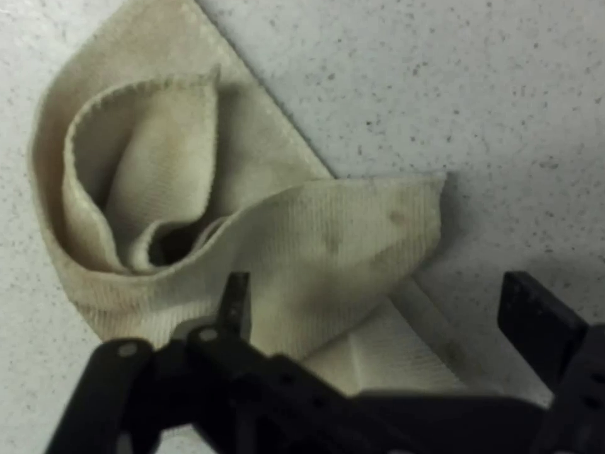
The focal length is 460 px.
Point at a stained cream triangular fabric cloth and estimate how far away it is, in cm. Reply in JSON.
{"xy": [188, 191], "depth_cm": 18.2}
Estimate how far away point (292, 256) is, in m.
0.186
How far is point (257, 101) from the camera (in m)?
0.179
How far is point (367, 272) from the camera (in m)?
0.184
